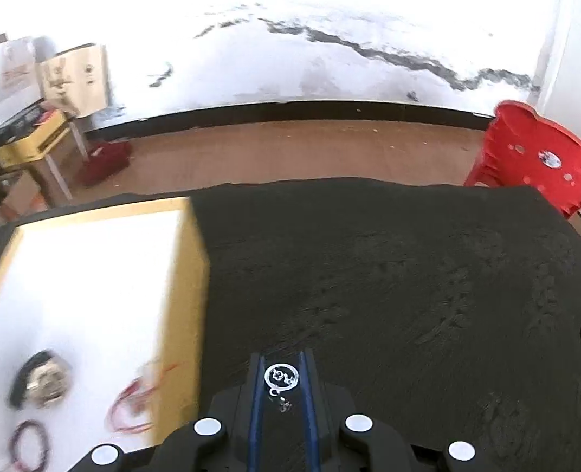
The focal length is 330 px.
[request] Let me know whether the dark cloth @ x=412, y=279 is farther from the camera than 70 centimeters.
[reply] No.
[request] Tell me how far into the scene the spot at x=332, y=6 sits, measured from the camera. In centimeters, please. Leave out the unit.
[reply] 120.6
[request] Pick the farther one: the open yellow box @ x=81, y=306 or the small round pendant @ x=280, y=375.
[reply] open yellow box
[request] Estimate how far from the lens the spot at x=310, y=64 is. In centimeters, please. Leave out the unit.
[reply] 141.3
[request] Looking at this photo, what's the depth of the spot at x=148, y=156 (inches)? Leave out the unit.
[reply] 57.0
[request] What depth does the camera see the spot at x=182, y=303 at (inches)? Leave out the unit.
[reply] 11.1
